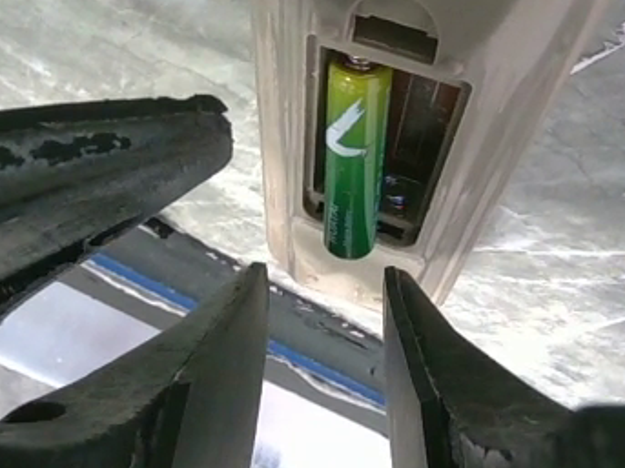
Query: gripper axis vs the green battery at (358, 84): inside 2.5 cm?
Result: no
